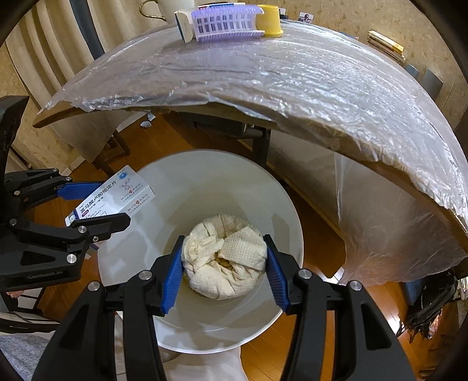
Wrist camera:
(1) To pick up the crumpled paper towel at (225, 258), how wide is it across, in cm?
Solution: ~5 cm
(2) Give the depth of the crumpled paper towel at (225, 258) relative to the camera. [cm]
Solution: ~10 cm
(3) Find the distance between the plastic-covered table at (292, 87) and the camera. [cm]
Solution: ~8 cm
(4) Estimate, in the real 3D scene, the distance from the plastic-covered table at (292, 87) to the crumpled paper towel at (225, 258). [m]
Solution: ~0.10 m
